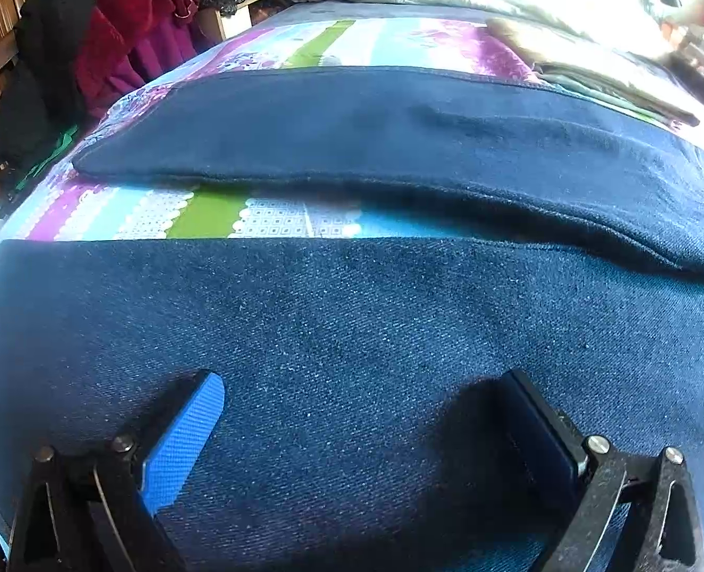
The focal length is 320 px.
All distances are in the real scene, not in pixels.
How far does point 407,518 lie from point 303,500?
31 millimetres

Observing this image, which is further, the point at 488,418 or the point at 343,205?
the point at 343,205

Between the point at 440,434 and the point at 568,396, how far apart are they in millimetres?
47

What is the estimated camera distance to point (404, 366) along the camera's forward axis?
0.103m

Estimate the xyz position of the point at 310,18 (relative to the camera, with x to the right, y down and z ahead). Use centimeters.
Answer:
(-10.7, -67.8, 60.5)

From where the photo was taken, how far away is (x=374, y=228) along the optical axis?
148mm

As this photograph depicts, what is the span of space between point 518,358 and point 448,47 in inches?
16.76

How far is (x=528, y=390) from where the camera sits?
8.0 cm

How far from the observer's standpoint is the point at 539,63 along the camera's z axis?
26.0cm

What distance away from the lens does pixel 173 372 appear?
0.109 meters

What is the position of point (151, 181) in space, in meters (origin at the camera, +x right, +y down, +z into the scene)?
(-0.152, -0.079, 0.201)

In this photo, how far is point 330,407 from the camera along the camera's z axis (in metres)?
0.098

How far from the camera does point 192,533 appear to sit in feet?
0.235

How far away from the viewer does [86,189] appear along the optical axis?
22.3cm

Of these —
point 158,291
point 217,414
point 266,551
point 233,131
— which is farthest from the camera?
point 233,131

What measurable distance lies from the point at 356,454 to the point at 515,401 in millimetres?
50

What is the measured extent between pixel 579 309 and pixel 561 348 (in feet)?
0.066

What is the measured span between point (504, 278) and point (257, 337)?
0.096m

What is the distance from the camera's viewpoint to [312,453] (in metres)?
0.089

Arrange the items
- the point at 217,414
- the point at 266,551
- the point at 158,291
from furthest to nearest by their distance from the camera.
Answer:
the point at 158,291 → the point at 217,414 → the point at 266,551

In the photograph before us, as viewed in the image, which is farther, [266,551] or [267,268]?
[267,268]

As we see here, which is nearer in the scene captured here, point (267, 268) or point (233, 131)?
point (267, 268)

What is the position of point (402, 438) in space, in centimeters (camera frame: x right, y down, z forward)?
(1.5, 4.6, 9.0)
